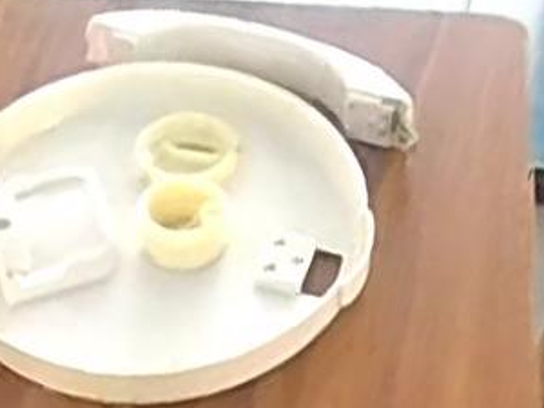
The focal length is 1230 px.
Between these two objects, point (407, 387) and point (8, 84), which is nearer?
point (407, 387)

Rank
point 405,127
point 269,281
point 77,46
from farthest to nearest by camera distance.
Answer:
point 77,46
point 405,127
point 269,281

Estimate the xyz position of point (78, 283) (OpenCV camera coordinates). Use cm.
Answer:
(-9.2, 3.8, 58.2)

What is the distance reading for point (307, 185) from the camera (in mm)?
635

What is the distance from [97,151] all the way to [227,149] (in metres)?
0.071

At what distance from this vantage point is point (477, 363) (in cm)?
57.6

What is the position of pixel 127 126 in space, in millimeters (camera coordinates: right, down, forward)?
(-78, -42, 668)

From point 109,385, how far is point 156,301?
0.185ft

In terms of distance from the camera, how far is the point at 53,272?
1.919ft

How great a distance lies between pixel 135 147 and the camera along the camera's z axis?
2.152 feet

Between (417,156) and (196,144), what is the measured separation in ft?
0.383

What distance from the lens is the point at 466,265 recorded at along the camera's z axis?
61.4 cm

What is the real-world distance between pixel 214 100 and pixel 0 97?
12.8 centimetres

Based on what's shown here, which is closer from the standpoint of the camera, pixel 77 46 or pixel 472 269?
pixel 472 269

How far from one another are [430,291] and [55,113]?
21.9 centimetres

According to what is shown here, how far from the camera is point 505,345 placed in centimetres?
58.9

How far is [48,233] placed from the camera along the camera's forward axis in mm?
596

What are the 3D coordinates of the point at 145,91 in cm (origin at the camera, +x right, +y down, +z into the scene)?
(-6.7, -6.0, 65.9)

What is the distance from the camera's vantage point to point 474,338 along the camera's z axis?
23.07 inches

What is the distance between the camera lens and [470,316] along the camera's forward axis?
59.6 cm

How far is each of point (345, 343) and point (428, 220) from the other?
0.093 meters

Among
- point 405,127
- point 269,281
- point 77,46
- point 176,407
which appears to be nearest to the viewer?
point 176,407
